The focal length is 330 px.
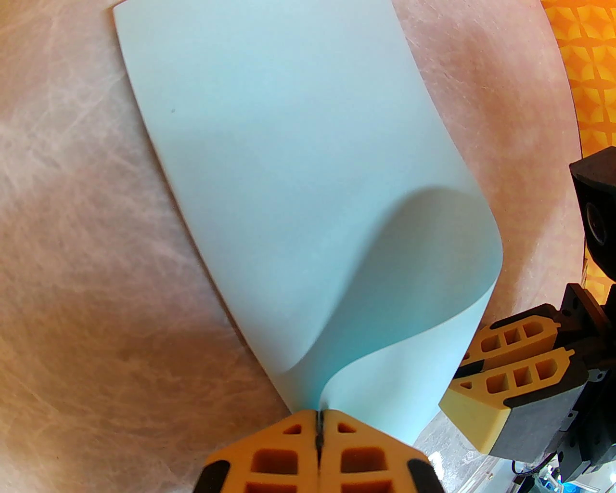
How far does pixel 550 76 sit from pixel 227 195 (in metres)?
0.355

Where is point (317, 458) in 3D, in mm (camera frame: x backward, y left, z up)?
(-63, -2, -46)

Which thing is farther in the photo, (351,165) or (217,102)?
(351,165)

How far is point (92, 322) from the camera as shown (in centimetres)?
5.9

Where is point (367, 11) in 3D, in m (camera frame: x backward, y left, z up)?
(-0.084, -0.020, 0.084)

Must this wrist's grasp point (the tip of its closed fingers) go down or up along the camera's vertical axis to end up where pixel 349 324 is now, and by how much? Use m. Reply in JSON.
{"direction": "up", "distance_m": 0.026}

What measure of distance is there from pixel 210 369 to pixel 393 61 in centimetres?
11.2

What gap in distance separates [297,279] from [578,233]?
47.4 cm

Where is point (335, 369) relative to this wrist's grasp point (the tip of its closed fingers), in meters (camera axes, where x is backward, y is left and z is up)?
(-0.003, -0.013, 0.012)

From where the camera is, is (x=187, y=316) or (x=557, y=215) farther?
(x=557, y=215)

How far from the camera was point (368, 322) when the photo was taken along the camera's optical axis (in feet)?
0.324

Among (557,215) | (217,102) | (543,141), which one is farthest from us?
(557,215)

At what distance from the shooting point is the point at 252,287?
78 mm

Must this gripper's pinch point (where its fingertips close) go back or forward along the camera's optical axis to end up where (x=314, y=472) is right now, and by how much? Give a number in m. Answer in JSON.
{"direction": "back", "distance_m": 0.034}

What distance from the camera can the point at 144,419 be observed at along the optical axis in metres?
0.067

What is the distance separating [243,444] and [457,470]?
23.5 centimetres

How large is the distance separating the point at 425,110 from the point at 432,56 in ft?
0.097

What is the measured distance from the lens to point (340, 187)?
0.087m

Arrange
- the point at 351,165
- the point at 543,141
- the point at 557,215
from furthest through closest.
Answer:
1. the point at 557,215
2. the point at 543,141
3. the point at 351,165

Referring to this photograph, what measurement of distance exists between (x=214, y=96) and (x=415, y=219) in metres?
0.075

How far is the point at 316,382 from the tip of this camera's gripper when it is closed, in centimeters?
1.1

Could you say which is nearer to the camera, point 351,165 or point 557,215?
point 351,165

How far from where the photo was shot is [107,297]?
0.060 metres

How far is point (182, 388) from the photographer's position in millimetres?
73

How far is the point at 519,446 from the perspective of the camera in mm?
101

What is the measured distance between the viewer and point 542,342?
11.3cm

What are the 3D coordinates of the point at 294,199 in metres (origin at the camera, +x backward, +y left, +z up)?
(-0.080, 0.003, 0.014)
